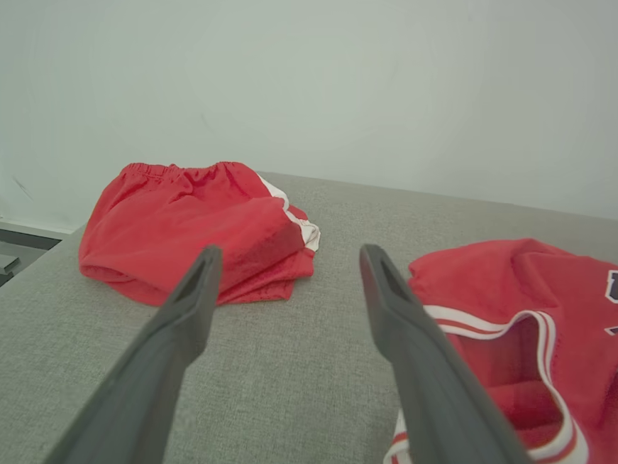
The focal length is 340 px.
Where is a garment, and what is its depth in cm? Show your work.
Position in the image: (171, 209)
Edge pixels: (84, 235), (319, 231)
Apparent size = sqrt((319 - 84)**2 + (235 - 231)**2) = 235 px
Real size ~ 20.9 cm
Distance = focal length * real size / apparent size = 340 * 20.9 / 235 = 30.2 cm
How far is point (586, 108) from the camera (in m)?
0.498
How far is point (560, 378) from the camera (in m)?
0.167
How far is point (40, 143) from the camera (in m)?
0.694
